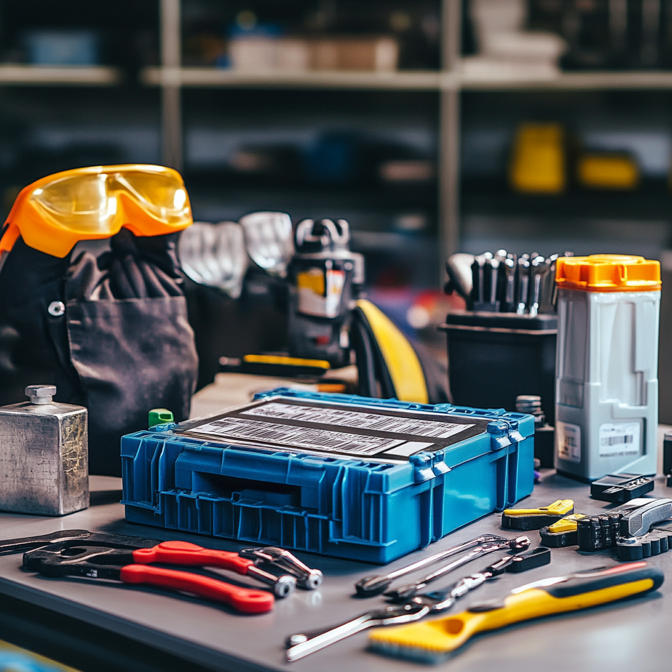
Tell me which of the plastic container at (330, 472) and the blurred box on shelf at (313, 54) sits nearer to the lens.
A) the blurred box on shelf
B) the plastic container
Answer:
B) the plastic container
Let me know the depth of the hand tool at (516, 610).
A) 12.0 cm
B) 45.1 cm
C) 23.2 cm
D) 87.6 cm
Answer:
D) 87.6 cm
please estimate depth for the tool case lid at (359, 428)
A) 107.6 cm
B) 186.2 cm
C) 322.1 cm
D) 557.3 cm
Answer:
A) 107.6 cm
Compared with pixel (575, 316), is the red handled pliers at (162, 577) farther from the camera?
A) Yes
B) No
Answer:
B) No
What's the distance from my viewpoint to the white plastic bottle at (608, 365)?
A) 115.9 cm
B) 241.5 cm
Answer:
A) 115.9 cm
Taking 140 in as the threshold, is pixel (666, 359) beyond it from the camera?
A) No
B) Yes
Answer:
A) No
